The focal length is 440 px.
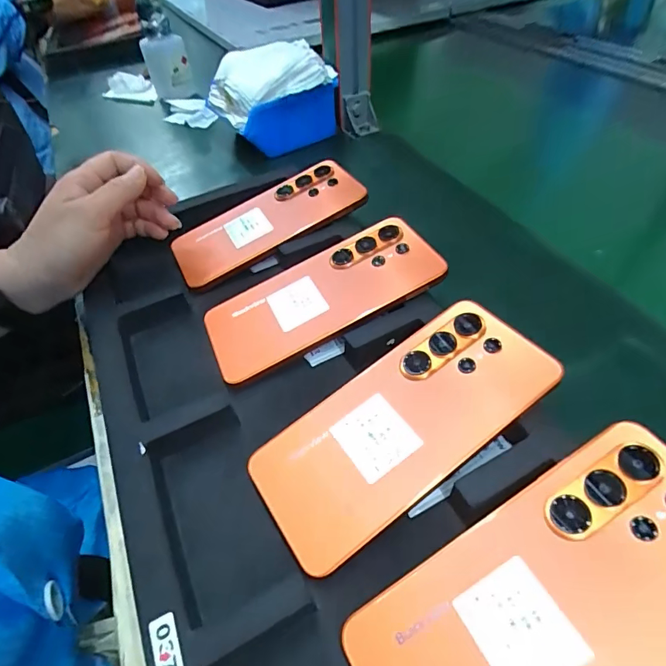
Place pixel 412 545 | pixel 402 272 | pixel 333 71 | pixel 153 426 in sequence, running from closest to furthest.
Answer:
pixel 412 545 < pixel 153 426 < pixel 402 272 < pixel 333 71

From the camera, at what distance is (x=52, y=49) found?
106.7 cm

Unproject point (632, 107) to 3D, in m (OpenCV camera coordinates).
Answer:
(0.642, -0.484, 0.946)

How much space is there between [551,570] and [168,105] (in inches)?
30.98

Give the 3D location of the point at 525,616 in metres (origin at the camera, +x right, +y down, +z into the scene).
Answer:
(0.078, 0.114, 0.178)

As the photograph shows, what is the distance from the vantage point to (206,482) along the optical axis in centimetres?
25.2

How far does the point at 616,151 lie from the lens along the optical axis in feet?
3.444

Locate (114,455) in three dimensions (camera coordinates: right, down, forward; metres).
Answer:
(-0.122, 0.069, 0.247)

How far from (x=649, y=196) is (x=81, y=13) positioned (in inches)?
60.92

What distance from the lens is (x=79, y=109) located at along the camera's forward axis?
845 millimetres

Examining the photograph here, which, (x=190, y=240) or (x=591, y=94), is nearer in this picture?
(x=190, y=240)

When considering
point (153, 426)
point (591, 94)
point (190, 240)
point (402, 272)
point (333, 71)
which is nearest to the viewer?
point (153, 426)

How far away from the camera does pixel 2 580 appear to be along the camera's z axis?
0.188 meters

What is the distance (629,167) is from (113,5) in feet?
4.530

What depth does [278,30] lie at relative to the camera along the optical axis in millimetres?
992

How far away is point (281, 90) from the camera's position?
1.652 ft

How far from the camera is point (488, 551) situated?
194 millimetres

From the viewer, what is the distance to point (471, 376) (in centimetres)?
24.8

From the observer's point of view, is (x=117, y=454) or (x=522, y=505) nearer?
(x=522, y=505)

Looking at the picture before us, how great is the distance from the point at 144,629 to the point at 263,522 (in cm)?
6.8

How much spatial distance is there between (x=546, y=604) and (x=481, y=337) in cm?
13.4

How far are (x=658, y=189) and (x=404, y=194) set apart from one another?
1057mm

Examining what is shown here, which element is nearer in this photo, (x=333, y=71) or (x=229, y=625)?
(x=229, y=625)
